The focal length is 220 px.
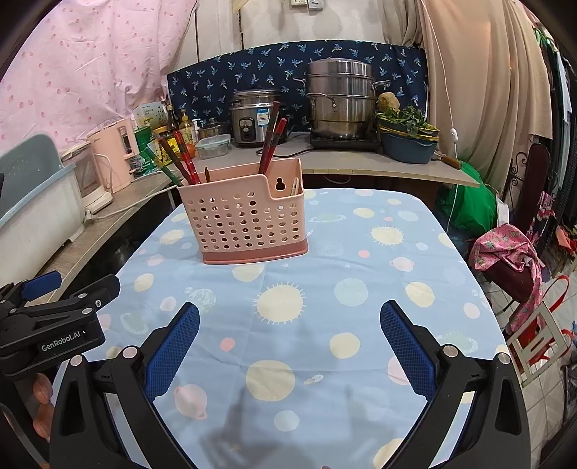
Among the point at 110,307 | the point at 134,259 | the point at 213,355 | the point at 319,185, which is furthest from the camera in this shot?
the point at 319,185

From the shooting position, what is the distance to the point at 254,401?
0.186 m

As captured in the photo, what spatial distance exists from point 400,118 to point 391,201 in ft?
1.133

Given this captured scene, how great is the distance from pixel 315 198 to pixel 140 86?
3.627 ft

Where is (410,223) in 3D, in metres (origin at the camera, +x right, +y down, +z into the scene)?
(0.250, -0.039, 0.417)

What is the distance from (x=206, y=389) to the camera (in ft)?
0.645

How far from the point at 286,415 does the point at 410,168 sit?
74.0cm

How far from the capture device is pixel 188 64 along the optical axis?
922 millimetres

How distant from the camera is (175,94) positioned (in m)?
0.980

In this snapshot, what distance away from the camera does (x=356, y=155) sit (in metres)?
0.736

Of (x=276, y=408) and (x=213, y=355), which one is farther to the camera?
(x=213, y=355)

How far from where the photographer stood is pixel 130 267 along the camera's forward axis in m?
0.375

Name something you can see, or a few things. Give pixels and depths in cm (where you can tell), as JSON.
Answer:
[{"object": "blue planet-print tablecloth", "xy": [325, 289], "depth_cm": 30.1}, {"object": "pink perforated utensil holder", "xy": [245, 217], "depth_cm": 31.9}, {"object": "pink bag", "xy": [505, 260]}]

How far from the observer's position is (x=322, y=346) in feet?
0.769

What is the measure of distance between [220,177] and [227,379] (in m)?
0.294

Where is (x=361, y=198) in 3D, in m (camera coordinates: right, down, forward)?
(0.174, -0.107, 0.520)

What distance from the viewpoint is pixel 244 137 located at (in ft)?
2.801

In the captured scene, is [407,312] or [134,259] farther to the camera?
[134,259]
